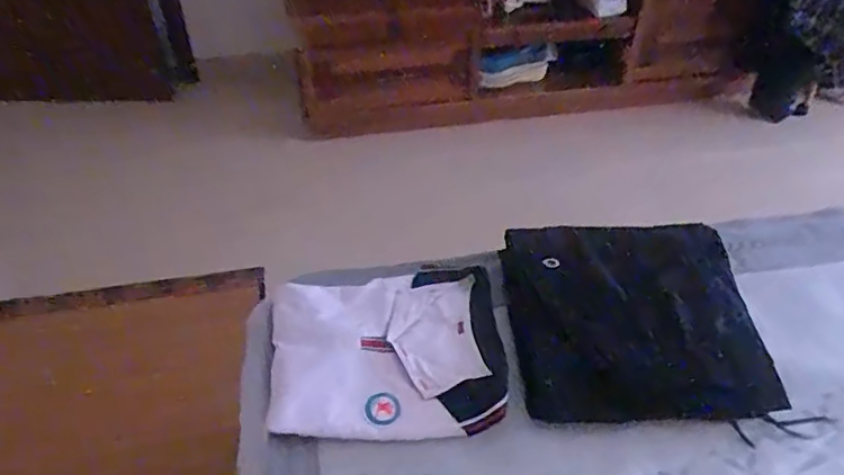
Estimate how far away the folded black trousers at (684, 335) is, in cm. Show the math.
Endpoints: (530, 417), (826, 417)
True size ≈ 39.6 cm
Size in the image = 826 − 530 = 296 px
Focal length ≈ 630 px
Distance = focal length × true size ÷ size in the image = 630 × 39.6 ÷ 296 = 84.3 cm
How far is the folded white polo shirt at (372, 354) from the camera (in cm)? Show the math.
Endpoints: (273, 355), (506, 357)
True size ≈ 30.3 cm
Size in the image = √((506 − 273)² + (357 − 355)²) = 233 px
Distance = focal length × true size ÷ size in the image = 630 × 30.3 ÷ 233 = 81.9 cm
